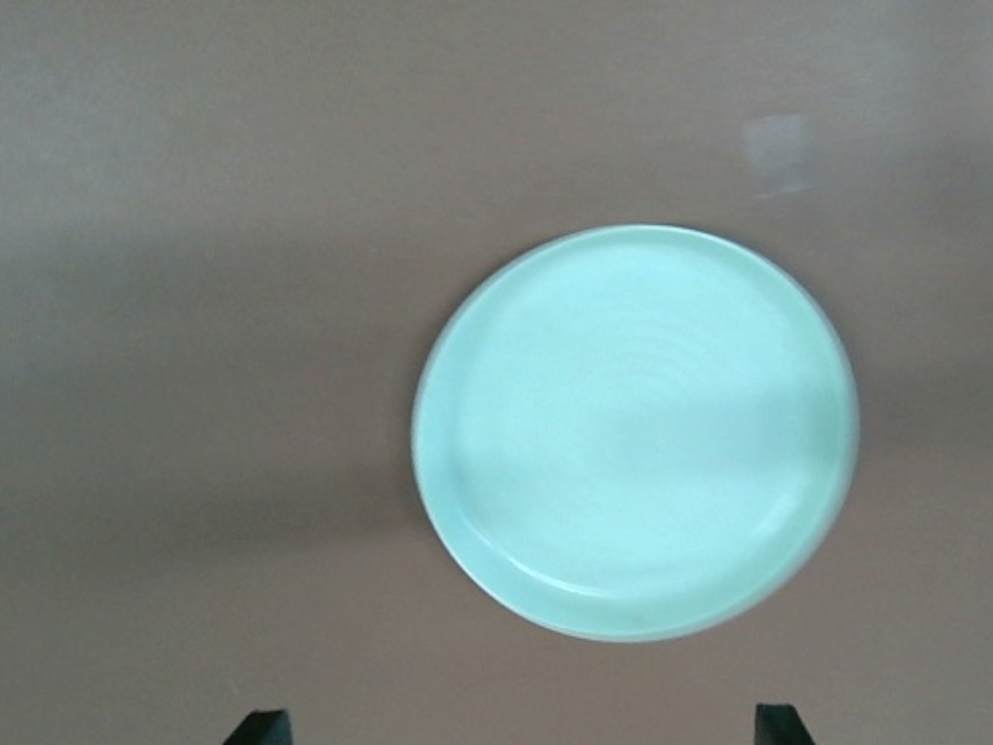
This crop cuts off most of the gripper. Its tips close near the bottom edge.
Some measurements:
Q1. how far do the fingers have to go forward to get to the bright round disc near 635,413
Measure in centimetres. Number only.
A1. 18.5

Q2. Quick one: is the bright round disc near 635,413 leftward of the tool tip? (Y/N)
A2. N

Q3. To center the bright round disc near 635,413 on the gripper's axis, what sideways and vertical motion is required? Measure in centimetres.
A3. 3.6 right / 5.2 up

